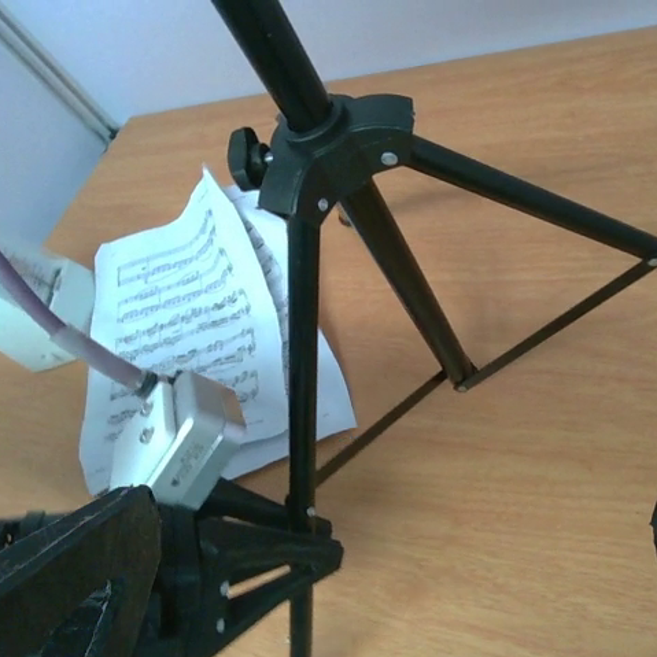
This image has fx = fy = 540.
Operator: Give the along-axis distance from the fingertip plane to the leg near column 434, row 161. [millimeters] Leave out the unit.
Robot: 149
Operator: Determine whether the gripper is lined up with the leg near column 434, row 161 to a tolerance of 20 mm. (yes/no)
Robot: no
